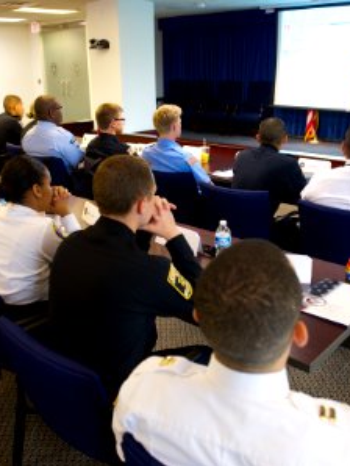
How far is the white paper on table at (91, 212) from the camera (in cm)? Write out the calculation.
Edge pixels: (89, 200), (89, 225)
Actual span ≈ 12.9 cm
Span in the image = 225 - 200 = 25 px
Focal length ≈ 480 px
Depth = focal length * actual span / span in the image = 480 * 12.9 / 25 = 247.7 cm
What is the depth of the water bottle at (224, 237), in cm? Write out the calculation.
Edge pixels: (220, 220), (220, 252)
Actual span ≈ 14.3 cm
Span in the image = 252 - 220 = 32 px
Depth = focal length * actual span / span in the image = 480 * 14.3 / 32 = 214.5 cm
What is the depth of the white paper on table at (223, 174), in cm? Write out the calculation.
Edge pixels: (211, 174), (233, 174)
Actual span ≈ 16.7 cm
Span in the image = 233 - 211 = 22 px
Depth = focal length * actual span / span in the image = 480 * 16.7 / 22 = 364.4 cm
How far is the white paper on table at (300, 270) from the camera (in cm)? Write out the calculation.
Edge pixels: (293, 253), (309, 284)
Actual span ≈ 13.1 cm
Span in the image = sqrt((309 - 293)^2 + (284 - 253)^2) = 35 px
Depth = focal length * actual span / span in the image = 480 * 13.1 / 35 = 179.7 cm
